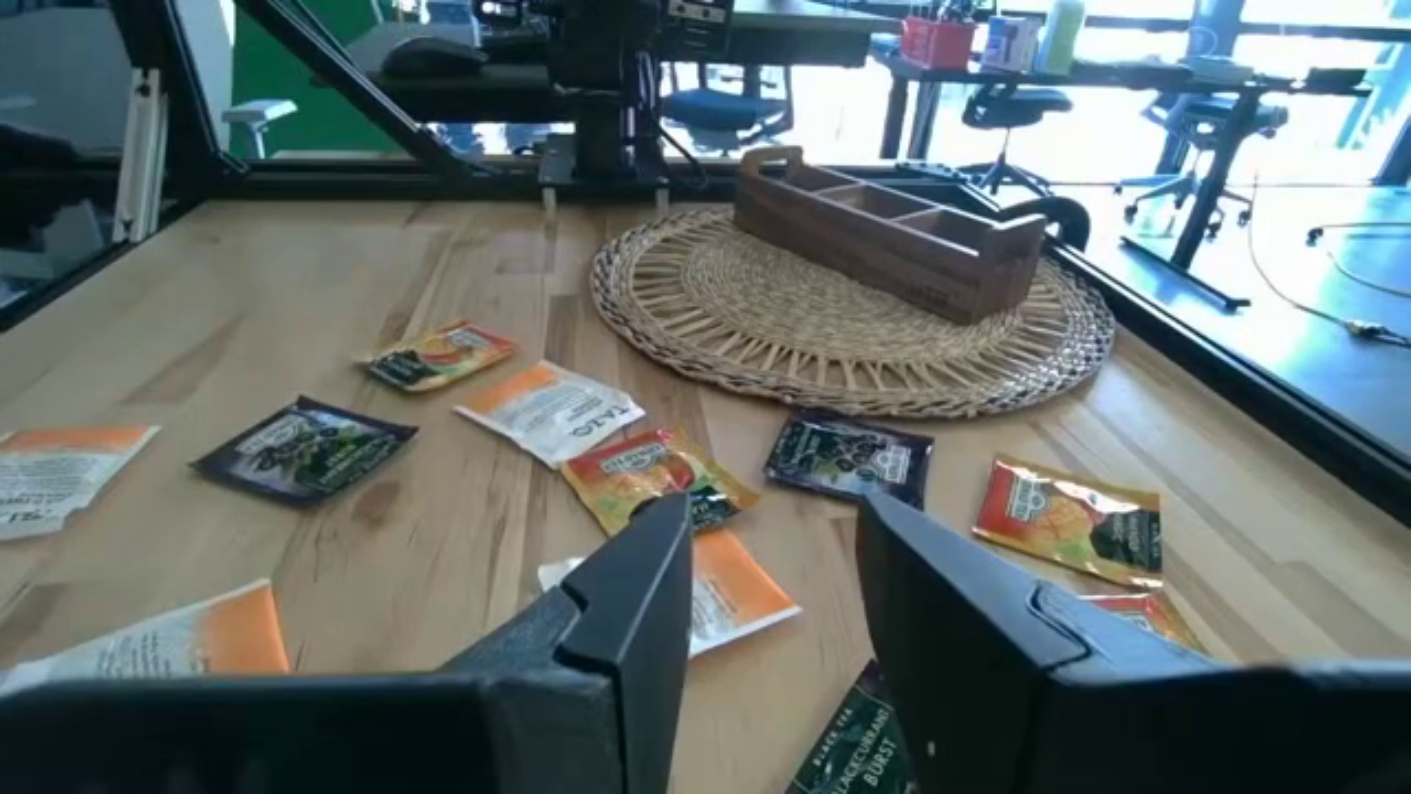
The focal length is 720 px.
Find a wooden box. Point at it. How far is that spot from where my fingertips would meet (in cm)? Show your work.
Where the fingertips would meet: pixel (787, 524), depth ≈ 10.9 cm
Wooden box: pixel (953, 261), depth ≈ 47.5 cm
Ahead = object depth - fingertip depth = 47.5 - 10.9 = 36.6 cm
Right of the fingertips ≈ 14.6 cm
Down from the fingertips ≈ -11.2 cm
Total distance = sqrt(ahead^2 + right^2 + down^2) = sqrt(36.6^2 + 14.6^2 + (-11.2)^2) = 41.0 cm
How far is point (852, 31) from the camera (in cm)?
101.5
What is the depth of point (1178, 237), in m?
3.31
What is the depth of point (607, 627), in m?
0.07
